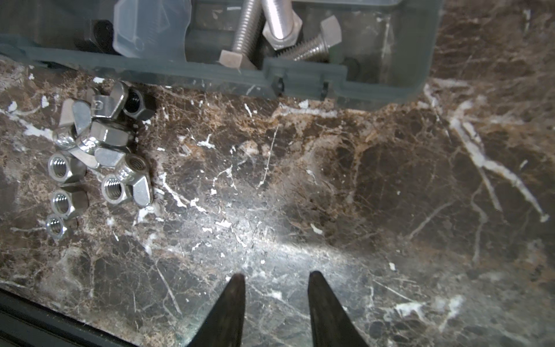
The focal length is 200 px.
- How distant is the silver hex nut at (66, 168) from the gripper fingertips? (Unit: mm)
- about 200 millimeters
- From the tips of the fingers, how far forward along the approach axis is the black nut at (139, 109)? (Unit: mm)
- about 95 millimeters
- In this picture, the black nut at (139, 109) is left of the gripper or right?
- left
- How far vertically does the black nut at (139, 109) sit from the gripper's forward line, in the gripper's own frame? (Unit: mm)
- 61 millimeters up
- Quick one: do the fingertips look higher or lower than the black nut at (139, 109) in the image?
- lower
